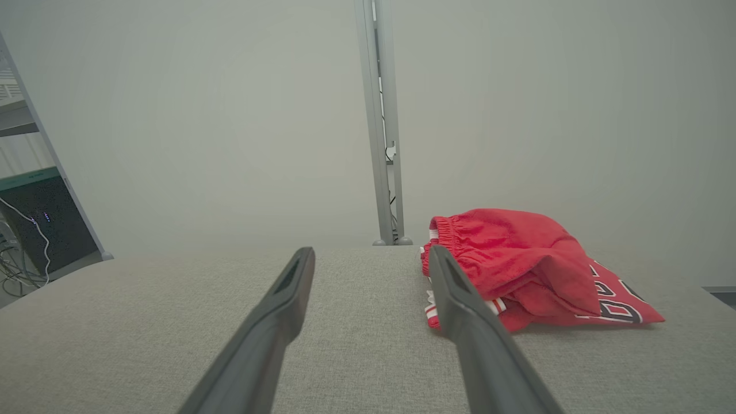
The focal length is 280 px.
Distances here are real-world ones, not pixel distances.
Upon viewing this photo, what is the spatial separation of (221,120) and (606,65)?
885mm

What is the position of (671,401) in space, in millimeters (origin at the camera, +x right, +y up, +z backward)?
(223, -124, -193)

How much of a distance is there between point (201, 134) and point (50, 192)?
1.109m

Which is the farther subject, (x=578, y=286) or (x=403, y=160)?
(x=403, y=160)

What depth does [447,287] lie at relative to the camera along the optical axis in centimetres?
8.6

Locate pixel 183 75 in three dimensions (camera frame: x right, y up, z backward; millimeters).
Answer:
(-455, 387, -681)

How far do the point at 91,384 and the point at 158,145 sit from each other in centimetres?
70.8

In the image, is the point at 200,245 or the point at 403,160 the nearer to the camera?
the point at 403,160

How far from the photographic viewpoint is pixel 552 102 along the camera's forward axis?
0.603 m

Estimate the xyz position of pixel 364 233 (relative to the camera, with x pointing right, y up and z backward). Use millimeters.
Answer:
(-9, -4, -797)

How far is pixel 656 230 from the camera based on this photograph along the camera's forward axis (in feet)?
2.211

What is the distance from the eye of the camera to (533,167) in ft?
2.184

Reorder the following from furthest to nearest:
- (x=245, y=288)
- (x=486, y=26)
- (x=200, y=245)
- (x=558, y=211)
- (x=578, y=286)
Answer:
(x=200, y=245)
(x=558, y=211)
(x=486, y=26)
(x=245, y=288)
(x=578, y=286)

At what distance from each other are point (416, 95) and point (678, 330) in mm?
591

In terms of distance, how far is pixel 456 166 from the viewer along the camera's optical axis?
2.275ft

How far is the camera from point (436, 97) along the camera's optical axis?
0.637 m

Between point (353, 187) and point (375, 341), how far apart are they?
52.5cm

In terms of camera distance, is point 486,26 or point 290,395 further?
point 486,26

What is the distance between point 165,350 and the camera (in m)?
0.294

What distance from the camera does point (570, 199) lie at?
0.680 meters

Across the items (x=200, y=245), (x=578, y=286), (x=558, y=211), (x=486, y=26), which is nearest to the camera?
(x=578, y=286)

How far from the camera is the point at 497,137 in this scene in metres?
0.652

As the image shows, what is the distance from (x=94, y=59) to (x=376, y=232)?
857 millimetres
